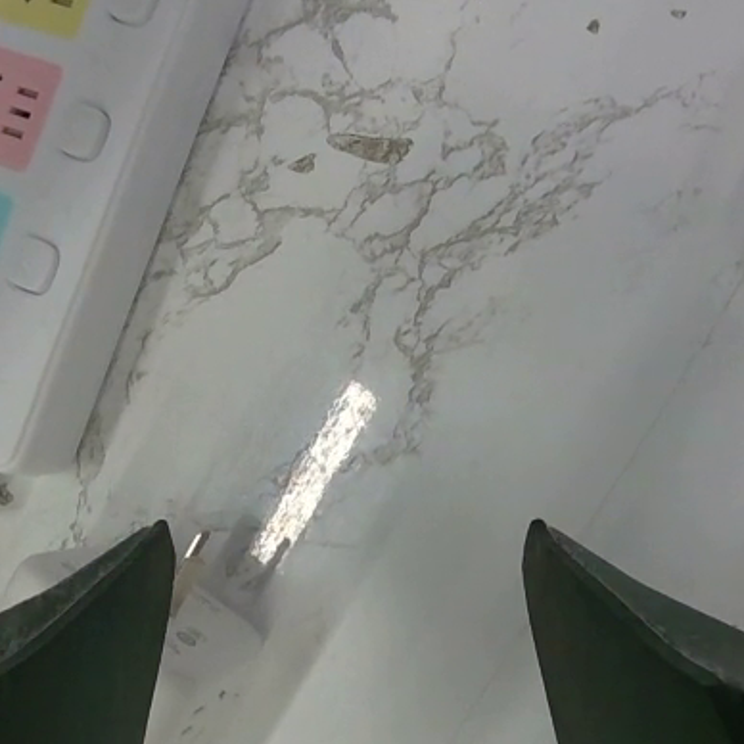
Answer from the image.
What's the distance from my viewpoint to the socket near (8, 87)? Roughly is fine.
0.23 m

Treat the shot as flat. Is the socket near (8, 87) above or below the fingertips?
above

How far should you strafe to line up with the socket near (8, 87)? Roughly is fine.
left 0.10 m

